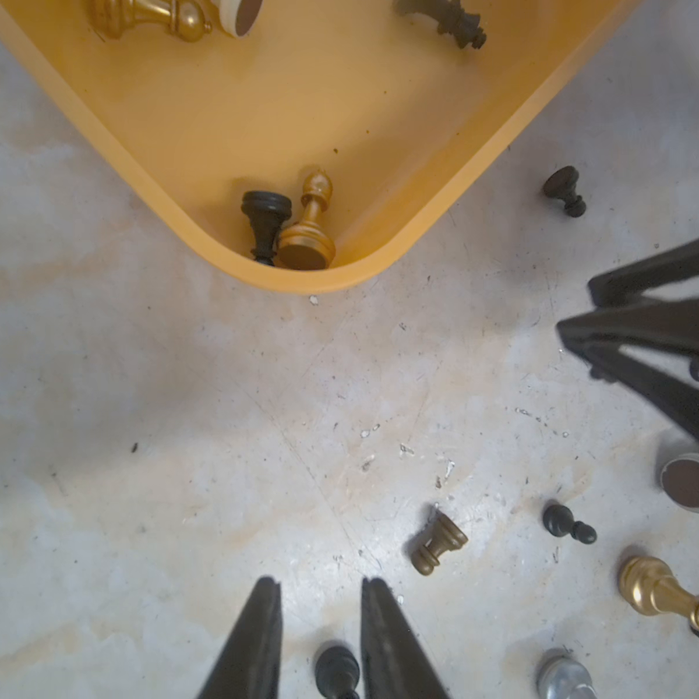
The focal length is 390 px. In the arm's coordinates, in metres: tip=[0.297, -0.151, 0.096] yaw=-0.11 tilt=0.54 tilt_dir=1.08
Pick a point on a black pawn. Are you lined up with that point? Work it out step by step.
Black pawn: at (335, 669)
Going straight down, the gripper lands at: (265, 488)
Gap right in the picture ≈ 0.031 m
Gap up in the picture ≈ -0.076 m
Picture right, in the arm's axes = (cos(yaw), sin(yaw)) = (cos(-0.11), sin(-0.11)) = (0.994, -0.110)
Picture up, in the arm's axes = (-sin(yaw), cos(yaw)) = (0.110, 0.994)
Move = gap right · picture right + gap up · picture up = 0.031 · (0.994, -0.110) + (-0.076) · (0.110, 0.994) = (0.022, -0.079) m
New position = tip + move = (0.297, -0.151) + (0.022, -0.079) = (0.319, -0.230) m
Length of the move = √(0.022² + (-0.079)²) = 0.082 m
Lined up (within 0.02 m)? 0.082 ≥ 0.02, so no
